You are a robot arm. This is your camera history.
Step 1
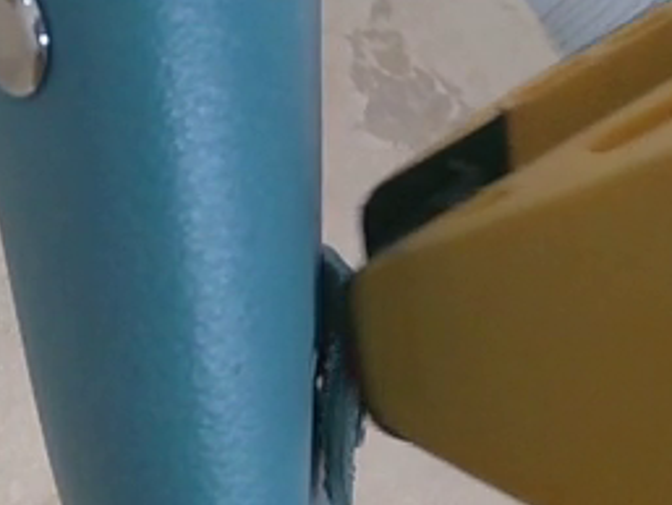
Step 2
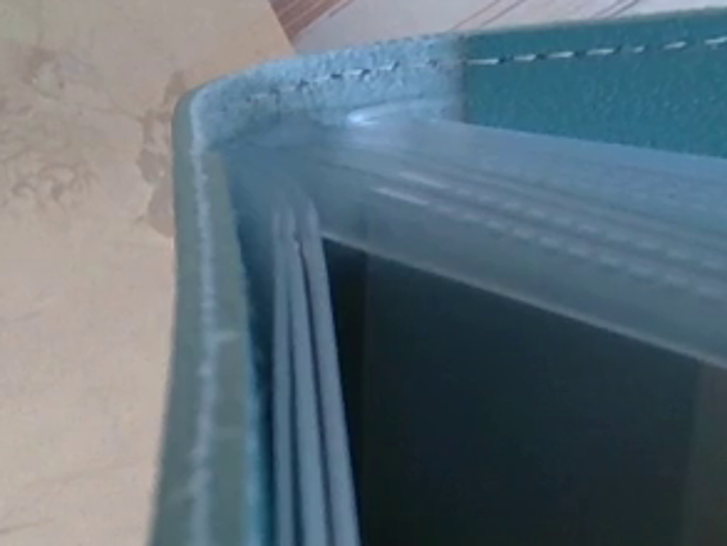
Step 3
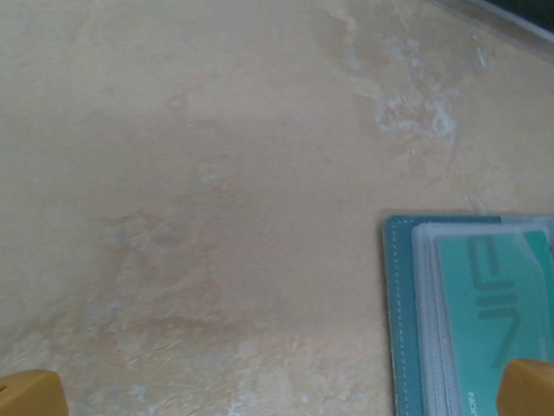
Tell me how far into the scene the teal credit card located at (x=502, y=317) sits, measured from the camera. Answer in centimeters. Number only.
18.3

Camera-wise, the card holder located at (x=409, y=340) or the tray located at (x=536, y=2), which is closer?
card holder

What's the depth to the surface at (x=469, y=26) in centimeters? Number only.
22.8

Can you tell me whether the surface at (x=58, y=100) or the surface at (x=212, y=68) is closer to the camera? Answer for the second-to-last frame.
surface at (x=58, y=100)

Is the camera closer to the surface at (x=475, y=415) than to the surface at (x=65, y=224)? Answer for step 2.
Yes.

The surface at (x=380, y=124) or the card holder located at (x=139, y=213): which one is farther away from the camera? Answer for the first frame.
surface at (x=380, y=124)

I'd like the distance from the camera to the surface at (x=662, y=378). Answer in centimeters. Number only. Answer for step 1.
6.8

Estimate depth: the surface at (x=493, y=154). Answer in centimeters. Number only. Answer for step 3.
21.5

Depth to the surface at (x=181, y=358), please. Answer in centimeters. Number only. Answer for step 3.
16.7

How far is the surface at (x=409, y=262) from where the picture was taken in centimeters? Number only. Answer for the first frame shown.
8.4

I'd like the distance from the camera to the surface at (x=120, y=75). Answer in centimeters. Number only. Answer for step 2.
47.0

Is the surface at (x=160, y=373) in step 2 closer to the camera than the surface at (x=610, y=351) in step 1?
No.

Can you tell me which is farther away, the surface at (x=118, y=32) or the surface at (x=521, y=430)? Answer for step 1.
surface at (x=521, y=430)

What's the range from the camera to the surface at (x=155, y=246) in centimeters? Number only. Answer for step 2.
43.5

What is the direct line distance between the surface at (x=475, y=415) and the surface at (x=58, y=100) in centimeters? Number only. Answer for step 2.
37.5

